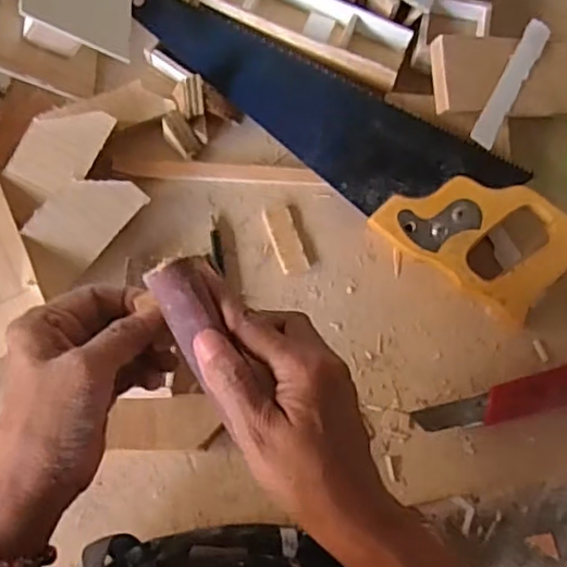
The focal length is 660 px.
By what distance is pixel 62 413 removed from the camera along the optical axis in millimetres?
286

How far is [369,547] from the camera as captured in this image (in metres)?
0.28

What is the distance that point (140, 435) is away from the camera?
1.463 feet

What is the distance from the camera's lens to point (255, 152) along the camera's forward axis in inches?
21.13

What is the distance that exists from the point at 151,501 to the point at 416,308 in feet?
0.79

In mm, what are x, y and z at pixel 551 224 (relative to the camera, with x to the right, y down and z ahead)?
(206, -45, 509)

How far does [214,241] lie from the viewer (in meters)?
0.51

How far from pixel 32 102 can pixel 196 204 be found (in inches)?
6.16

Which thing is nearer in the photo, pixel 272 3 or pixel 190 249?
pixel 190 249

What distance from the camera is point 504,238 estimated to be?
0.53 m

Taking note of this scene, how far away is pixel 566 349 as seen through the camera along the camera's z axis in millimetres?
517

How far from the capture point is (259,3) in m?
0.57

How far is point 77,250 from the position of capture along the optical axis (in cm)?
47.3

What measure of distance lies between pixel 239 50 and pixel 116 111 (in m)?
0.12

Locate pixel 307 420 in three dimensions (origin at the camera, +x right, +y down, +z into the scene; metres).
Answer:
(0.011, 0.061, 0.292)

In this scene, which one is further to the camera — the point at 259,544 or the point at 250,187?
the point at 250,187

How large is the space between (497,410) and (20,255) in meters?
0.36

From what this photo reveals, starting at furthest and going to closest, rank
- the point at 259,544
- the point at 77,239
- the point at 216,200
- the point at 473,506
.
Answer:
the point at 473,506 → the point at 216,200 → the point at 77,239 → the point at 259,544

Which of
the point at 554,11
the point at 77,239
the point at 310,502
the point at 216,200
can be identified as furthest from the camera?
the point at 554,11

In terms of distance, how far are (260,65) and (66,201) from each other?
0.19 meters

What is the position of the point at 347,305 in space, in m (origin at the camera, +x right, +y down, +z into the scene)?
(0.049, 0.017, 0.506)

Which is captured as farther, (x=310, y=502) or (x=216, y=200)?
(x=216, y=200)

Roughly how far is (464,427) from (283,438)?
0.24 m
